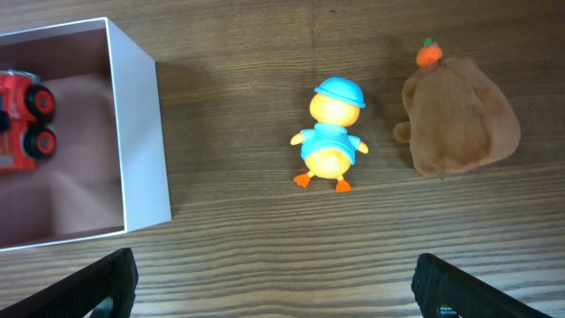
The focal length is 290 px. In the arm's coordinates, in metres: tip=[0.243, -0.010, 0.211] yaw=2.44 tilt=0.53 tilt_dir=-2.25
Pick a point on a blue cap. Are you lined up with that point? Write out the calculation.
Blue cap: at (338, 87)
Where the gripper would land: (283, 210)
Offset right in the image ≈ 0.053 m
Offset up in the image ≈ 0.122 m
Image right, in the arm's axes = (cos(yaw), sin(yaw)) = (cos(2.44), sin(2.44)) = (-0.764, 0.645)
Image up, in the arm's axes = (-sin(yaw), cos(yaw)) = (-0.645, -0.764)
Move = offset right * image right + offset up * image up = 0.053 * (-0.764, 0.645) + 0.122 * (-0.645, -0.764) = (-0.119, -0.059) m
Goal = tip + move = (0.243, -0.010) + (-0.119, -0.059) = (0.124, -0.069) m
Length of the move = sqrt((-0.119)^2 + (-0.059)^2) = 0.133 m
Lined up (within 0.02 m)? 0.133 >= 0.02, so no
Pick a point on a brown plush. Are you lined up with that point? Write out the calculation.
Brown plush: at (460, 132)
Where the gripper would land: (283, 210)
Offset right in the image ≈ 0.152 m
Offset up in the image ≈ 0.073 m
Image right, in the arm's axes = (cos(yaw), sin(yaw)) = (cos(2.44), sin(2.44)) = (-0.764, 0.645)
Image up, in the arm's axes = (-sin(yaw), cos(yaw)) = (-0.645, -0.764)
Move = offset right * image right + offset up * image up = 0.152 * (-0.764, 0.645) + 0.073 * (-0.645, -0.764) = (-0.163, 0.042) m
Goal = tip + move = (0.243, -0.010) + (-0.163, 0.042) = (0.080, 0.032) m
Length of the move = sqrt((-0.163)^2 + 0.042^2) = 0.168 m
Lined up (within 0.02 m)? 0.168 >= 0.02, so no
